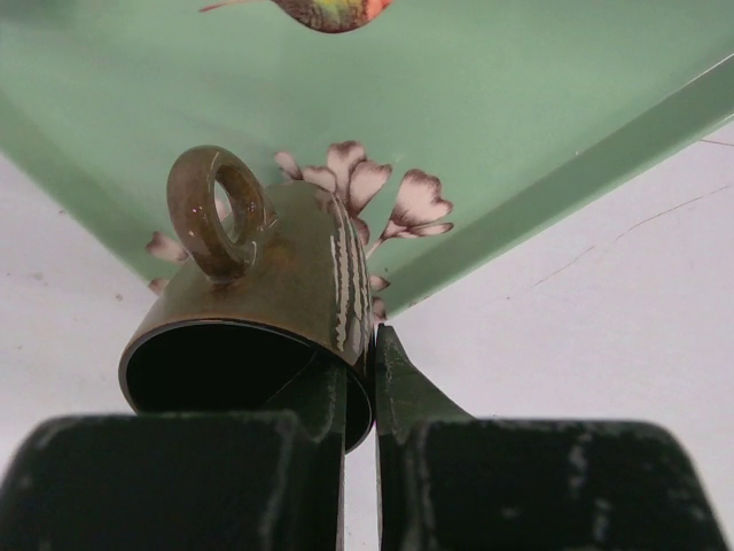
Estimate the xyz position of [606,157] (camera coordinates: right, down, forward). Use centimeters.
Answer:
(8.2, -4.2, 15.5)

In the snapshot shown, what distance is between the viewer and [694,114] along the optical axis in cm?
14.1

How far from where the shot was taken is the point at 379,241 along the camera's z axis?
195 millimetres

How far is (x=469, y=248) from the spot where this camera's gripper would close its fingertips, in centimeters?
6.1

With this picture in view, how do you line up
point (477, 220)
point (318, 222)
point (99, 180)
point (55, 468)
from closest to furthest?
point (55, 468), point (318, 222), point (477, 220), point (99, 180)

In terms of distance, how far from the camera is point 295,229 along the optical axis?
0.131 metres

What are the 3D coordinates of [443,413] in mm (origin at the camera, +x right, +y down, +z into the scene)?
(13, 23, 78)

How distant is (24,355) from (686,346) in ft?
1.248

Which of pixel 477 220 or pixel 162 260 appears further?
pixel 162 260

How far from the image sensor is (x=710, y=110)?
139 millimetres

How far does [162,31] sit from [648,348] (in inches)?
9.51

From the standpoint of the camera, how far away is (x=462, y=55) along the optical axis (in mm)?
152

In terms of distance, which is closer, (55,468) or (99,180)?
(55,468)

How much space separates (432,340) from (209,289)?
5.38 inches

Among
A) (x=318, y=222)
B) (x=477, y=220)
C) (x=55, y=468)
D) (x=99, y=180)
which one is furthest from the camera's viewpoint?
(x=99, y=180)

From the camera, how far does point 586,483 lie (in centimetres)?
3.1

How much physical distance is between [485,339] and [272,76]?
0.485ft

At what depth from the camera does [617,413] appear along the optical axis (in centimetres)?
22.5

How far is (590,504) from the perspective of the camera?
3.0cm

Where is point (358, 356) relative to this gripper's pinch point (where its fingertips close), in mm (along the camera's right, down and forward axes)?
(-1, 1, -40)

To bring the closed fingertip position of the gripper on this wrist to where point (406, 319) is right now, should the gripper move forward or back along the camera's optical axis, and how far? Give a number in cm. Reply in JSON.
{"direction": "forward", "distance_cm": 6.9}

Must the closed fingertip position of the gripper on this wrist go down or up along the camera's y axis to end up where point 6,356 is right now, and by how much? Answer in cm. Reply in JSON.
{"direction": "down", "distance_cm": 3.4}

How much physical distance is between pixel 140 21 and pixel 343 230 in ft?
0.370

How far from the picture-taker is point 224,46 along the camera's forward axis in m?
0.164

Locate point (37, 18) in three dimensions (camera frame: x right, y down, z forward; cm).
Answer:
(-12.9, -10.1, 17.2)
